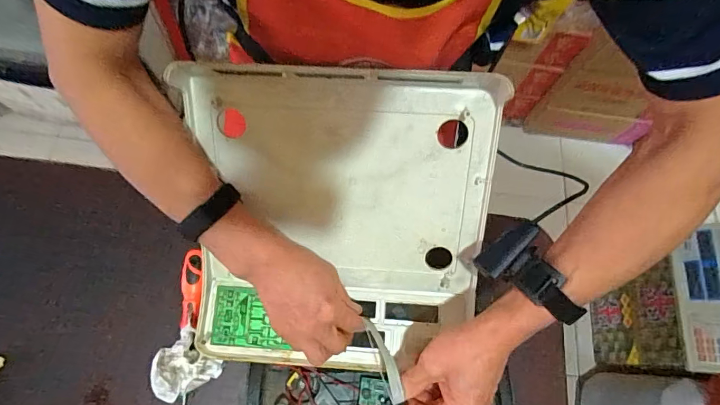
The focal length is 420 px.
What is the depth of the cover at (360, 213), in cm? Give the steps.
Endpoints: (167, 83), (512, 83)
Real span ≈ 38.4 cm
Span in pixels = 512 − 167 = 345 px
Distance = focal length × real span / span in pixels = 420 × 38.4 / 345 = 46.7 cm
